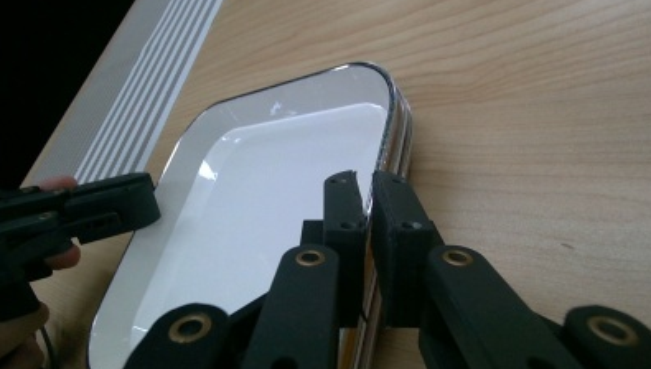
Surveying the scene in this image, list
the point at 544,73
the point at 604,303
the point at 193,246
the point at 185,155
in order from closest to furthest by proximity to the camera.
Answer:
the point at 604,303, the point at 544,73, the point at 193,246, the point at 185,155

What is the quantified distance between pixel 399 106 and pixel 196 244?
136 mm

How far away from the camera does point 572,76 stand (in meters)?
0.129

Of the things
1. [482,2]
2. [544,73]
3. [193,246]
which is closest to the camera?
[544,73]

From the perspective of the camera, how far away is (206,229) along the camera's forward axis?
0.200 metres

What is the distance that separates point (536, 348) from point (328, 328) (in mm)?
28

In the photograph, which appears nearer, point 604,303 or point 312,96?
point 604,303

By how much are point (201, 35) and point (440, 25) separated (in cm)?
27.0

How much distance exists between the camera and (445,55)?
0.554 ft

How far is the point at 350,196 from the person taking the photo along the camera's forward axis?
89 mm

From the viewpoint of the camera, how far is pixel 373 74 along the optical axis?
0.149m

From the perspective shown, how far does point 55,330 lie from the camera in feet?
0.887

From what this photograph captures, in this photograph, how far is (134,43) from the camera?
0.498 meters

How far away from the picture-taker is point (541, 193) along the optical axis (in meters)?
0.118

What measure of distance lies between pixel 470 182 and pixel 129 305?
181mm

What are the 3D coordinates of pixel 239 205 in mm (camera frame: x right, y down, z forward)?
(-46, 11, 195)

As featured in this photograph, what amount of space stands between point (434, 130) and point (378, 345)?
89mm

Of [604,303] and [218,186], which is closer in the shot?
[604,303]

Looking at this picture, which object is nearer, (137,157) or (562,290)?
(562,290)

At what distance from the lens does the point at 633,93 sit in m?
0.115

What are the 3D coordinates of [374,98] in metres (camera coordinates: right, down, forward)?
(0.023, -0.040, 0.166)

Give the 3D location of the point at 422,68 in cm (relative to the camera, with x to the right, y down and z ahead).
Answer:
(4.8, -5.7, 17.4)

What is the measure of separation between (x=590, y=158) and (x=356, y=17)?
16.1 centimetres
